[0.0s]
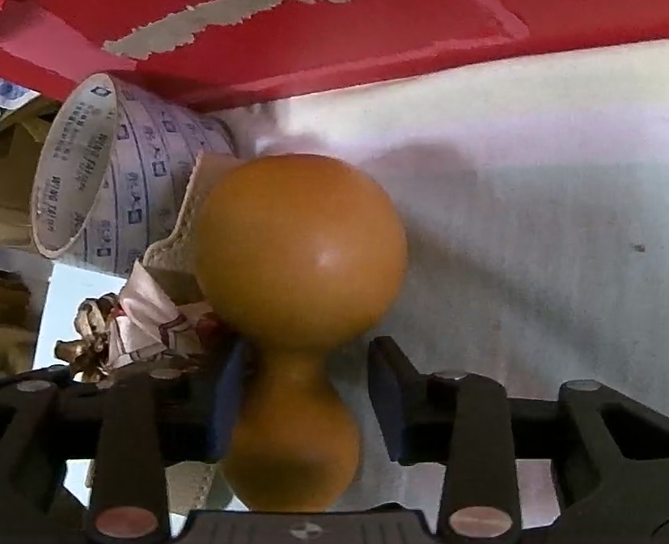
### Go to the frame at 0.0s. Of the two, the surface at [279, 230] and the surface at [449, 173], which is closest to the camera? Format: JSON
{"estimate": "surface at [279, 230]"}

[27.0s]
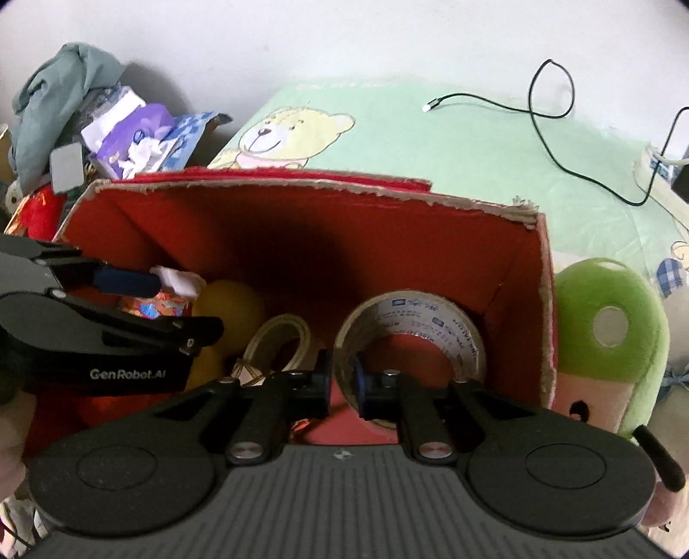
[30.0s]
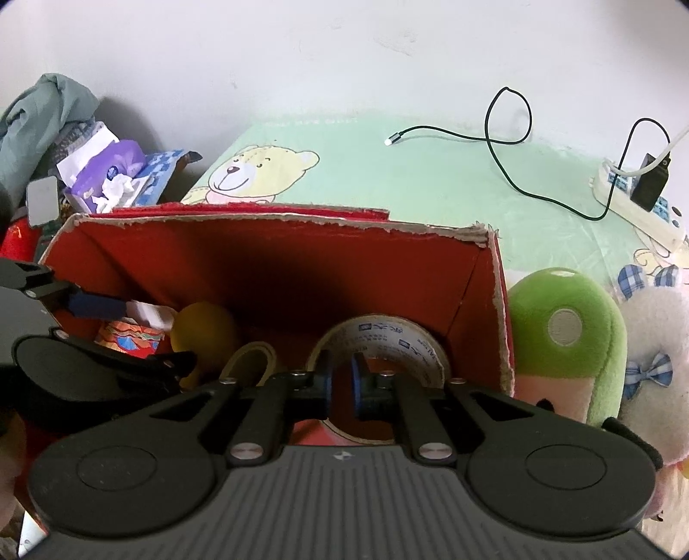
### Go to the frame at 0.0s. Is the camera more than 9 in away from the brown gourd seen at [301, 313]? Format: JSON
{"estimate": false}

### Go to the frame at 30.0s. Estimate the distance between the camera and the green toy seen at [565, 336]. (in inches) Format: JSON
{"estimate_in": 4.1}

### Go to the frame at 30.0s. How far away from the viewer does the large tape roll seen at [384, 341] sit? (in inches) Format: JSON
{"estimate_in": 8.4}

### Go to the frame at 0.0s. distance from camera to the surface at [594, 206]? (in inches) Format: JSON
{"estimate_in": 5.5}

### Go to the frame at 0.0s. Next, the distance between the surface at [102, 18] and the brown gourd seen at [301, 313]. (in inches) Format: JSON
{"estimate_in": 4.7}

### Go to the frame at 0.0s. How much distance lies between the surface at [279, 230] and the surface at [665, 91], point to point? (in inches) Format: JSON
{"estimate_in": 3.9}

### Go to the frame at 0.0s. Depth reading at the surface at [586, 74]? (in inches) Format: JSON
{"estimate_in": 5.7}

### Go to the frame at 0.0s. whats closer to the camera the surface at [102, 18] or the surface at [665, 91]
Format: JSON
{"estimate": "surface at [665, 91]"}

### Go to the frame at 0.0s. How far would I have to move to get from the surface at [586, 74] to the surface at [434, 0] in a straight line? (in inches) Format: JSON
{"estimate_in": 1.8}

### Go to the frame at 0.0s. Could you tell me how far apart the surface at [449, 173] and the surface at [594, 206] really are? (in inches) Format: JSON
{"estimate_in": 1.9}

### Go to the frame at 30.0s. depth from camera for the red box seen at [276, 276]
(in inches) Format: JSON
{"estimate_in": 7.9}

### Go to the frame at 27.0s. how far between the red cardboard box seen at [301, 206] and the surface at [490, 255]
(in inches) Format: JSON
{"estimate_in": 3.9}

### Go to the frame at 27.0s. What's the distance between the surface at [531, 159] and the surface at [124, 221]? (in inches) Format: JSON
{"estimate_in": 17.3}

